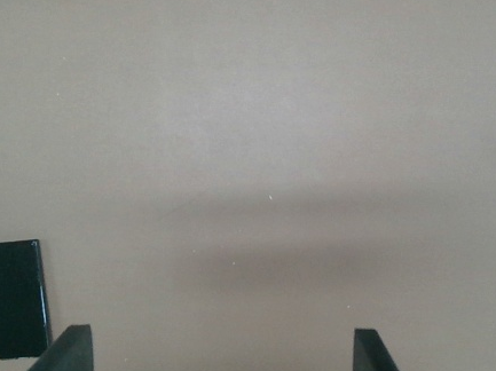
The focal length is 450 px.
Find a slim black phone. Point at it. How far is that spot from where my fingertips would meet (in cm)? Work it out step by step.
Where the fingertips would meet: pixel (228, 338), depth: about 16.4 cm
Slim black phone: pixel (14, 263), depth: about 58.1 cm
Ahead = object depth - fingertip depth = 58.1 - 16.4 = 41.7 cm
Right of the fingertips: about -31.0 cm
Down from the fingertips: about 5.5 cm
Total distance = sqrt(ahead^2 + right^2 + down^2) = sqrt(41.7^2 + (-31.0)^2 + 5.5^2) = 52.3 cm
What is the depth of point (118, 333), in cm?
59.1
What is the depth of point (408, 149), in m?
0.573
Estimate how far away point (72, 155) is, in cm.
57.5
